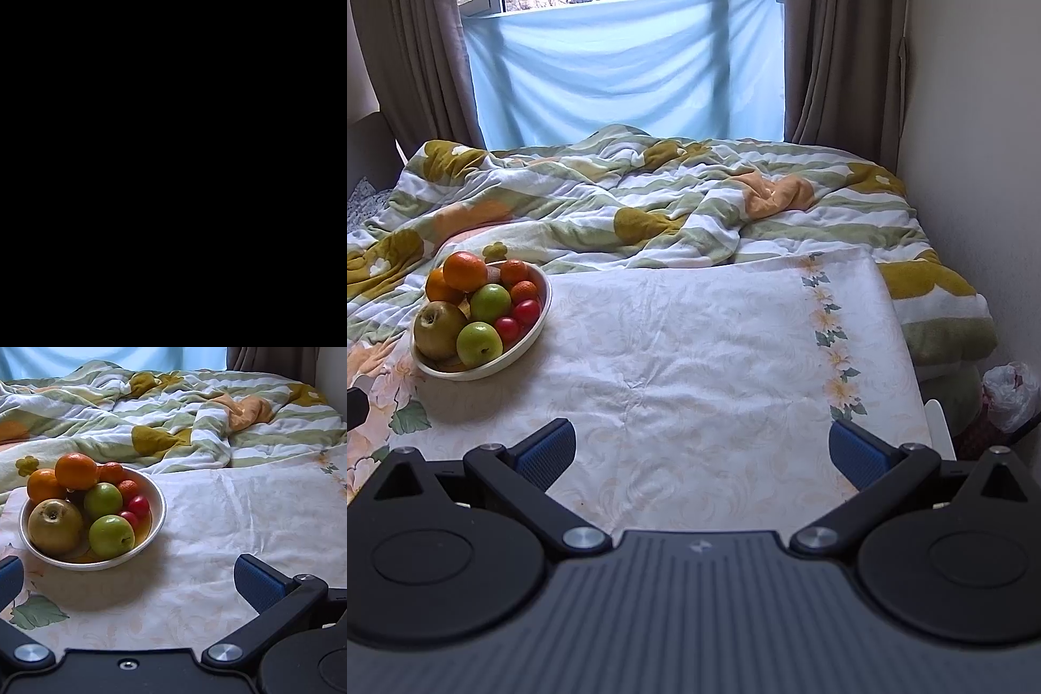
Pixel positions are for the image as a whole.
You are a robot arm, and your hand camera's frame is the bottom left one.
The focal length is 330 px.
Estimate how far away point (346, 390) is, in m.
1.11
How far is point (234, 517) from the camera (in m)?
0.44
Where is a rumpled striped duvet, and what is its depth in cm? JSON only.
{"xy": [84, 423], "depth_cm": 102.1}
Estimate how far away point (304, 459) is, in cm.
54.0
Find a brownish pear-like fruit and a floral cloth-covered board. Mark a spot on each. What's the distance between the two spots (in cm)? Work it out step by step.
Brownish pear-like fruit: at (54, 526), depth ≈ 37.6 cm
Floral cloth-covered board: at (283, 528), depth ≈ 41.5 cm
Difference in the image plane ≈ 29.9 cm
Depth difference = 41.5 − 37.6 = 3.9 cm
Total distance = √(difference in the image plane² + depth difference²) = √(29.9² + 3.9²) = 30.2 cm
